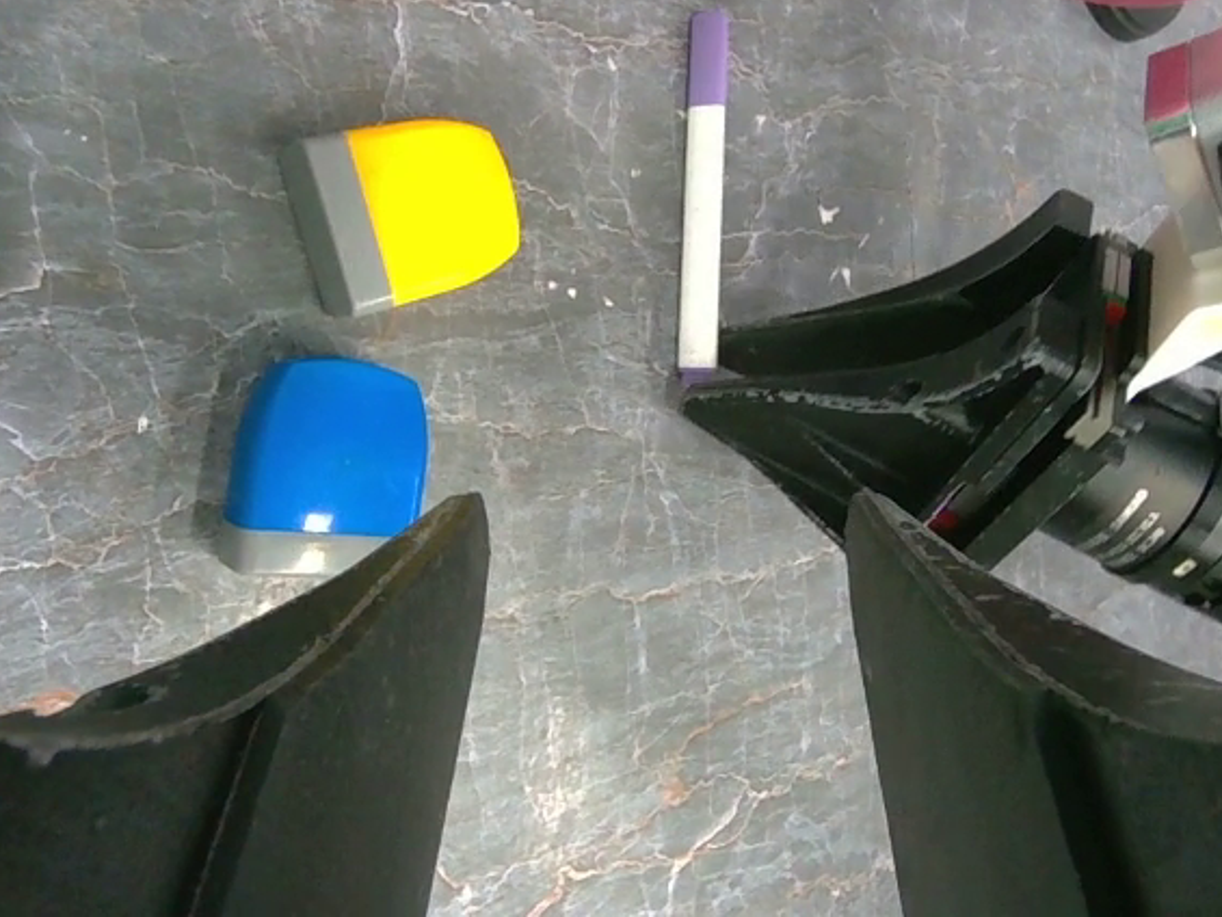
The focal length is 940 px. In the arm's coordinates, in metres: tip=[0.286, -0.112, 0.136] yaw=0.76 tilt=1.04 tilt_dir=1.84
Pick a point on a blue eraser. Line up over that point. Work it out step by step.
Blue eraser: pixel (329, 457)
Spot straight below the gripper: (403, 471)
Gap right in the image ~ -0.018 m
Gap up in the image ~ 0.004 m
Image right, in the arm's axes = (cos(yaw), sin(yaw)) = (cos(0.76), sin(0.76)) = (0.725, 0.689)
Image up, in the arm's axes = (-sin(yaw), cos(yaw)) = (-0.689, 0.725)
Move = gap right * image right + gap up * image up = -0.018 * (0.725, 0.689) + 0.004 * (-0.689, 0.725) = (-0.016, -0.010) m
New position = tip + move = (0.286, -0.112) + (-0.016, -0.010) = (0.270, -0.122) m
Length of the move = sqrt((-0.016)**2 + (-0.010)**2) = 0.019 m
Lined up already (within 0.02 m)? 0.019 < 0.02, so yes
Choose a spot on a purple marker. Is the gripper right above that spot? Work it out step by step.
Purple marker: pixel (699, 288)
Spot straight below the gripper: (403, 471)
Gap right in the image ~ 0.110 m
Gap up in the image ~ 0.053 m
Image right, in the arm's axes = (cos(yaw), sin(yaw)) = (cos(0.76), sin(0.76)) = (0.725, 0.689)
Image up, in the arm's axes = (-sin(yaw), cos(yaw)) = (-0.689, 0.725)
Move = gap right * image right + gap up * image up = 0.110 * (0.725, 0.689) + 0.053 * (-0.689, 0.725) = (0.043, 0.114) m
New position = tip + move = (0.286, -0.112) + (0.043, 0.114) = (0.329, 0.002) m
Length of the move = sqrt(0.043**2 + 0.114**2) = 0.122 m
Lined up (within 0.02 m)? 0.122 >= 0.02, so no
